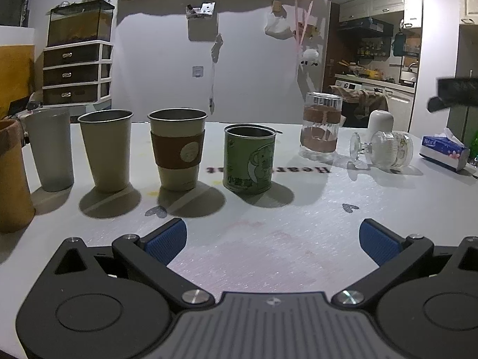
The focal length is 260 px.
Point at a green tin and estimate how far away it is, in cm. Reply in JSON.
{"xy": [249, 144], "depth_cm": 33.8}
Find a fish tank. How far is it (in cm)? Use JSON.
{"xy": [77, 22], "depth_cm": 81.5}
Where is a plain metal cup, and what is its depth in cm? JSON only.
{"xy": [107, 130], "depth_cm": 28.0}
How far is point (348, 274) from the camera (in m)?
0.22
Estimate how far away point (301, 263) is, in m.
0.24
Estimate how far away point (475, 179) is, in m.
0.49
